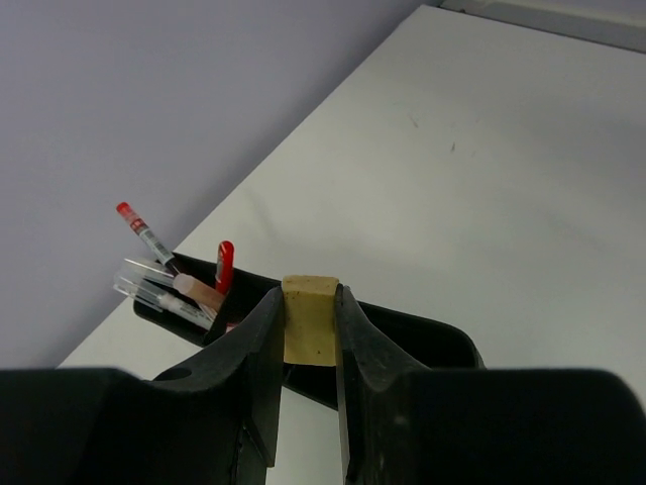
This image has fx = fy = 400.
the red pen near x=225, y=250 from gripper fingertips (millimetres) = 89
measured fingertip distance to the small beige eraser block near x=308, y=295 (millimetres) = 10
